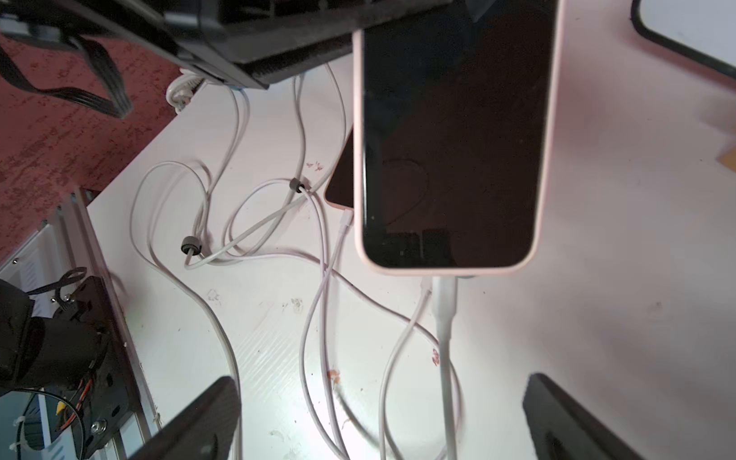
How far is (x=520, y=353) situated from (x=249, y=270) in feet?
0.901

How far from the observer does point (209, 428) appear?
0.084 m

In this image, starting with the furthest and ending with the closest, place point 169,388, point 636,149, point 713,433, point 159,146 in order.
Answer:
point 159,146 → point 169,388 → point 636,149 → point 713,433

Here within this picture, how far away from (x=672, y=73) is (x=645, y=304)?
20.2 cm

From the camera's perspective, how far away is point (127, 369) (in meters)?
0.343

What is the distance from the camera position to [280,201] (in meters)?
0.365

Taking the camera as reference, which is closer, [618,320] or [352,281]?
[618,320]

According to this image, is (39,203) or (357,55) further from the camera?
(39,203)

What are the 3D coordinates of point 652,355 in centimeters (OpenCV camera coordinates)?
(18.9, 7.8, 19.7)

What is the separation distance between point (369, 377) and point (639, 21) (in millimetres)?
341

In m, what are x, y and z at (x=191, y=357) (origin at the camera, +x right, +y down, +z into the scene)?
(-0.185, 0.124, 0.327)

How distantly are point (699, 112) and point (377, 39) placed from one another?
30.4 centimetres

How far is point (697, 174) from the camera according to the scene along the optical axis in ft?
0.737

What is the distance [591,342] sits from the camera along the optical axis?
0.211 meters

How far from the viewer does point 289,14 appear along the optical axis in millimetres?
92

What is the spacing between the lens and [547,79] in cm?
10.6

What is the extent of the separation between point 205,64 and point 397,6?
0.226ft

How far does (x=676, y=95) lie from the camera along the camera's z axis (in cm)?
25.1

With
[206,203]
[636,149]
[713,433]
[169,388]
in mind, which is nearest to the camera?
[713,433]

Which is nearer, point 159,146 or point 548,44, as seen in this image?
point 548,44

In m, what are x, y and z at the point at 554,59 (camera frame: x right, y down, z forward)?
(0.067, -0.057, 0.105)

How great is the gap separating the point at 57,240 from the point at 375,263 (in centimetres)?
62.3

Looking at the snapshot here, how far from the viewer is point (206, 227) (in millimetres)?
392
